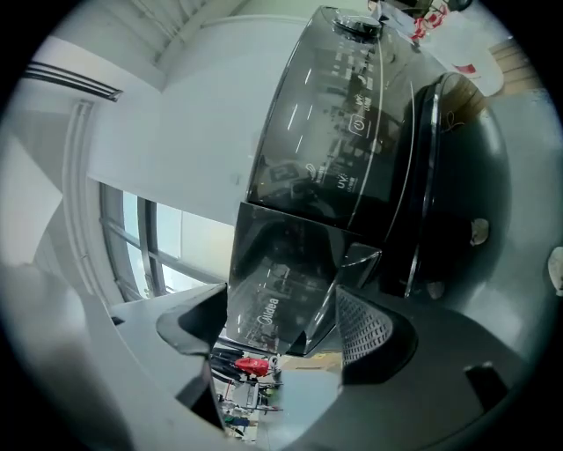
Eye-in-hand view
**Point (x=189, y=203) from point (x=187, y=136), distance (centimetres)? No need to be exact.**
I'd say 59 centimetres.

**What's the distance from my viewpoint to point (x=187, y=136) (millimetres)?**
Somewhere near 886 millimetres.

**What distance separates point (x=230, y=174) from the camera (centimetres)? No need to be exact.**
It's 97 centimetres away.

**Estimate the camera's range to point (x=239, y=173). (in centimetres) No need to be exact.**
Close to 97 centimetres.

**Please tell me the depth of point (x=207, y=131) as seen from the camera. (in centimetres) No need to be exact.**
Its depth is about 88 centimetres.

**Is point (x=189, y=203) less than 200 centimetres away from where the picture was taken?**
yep

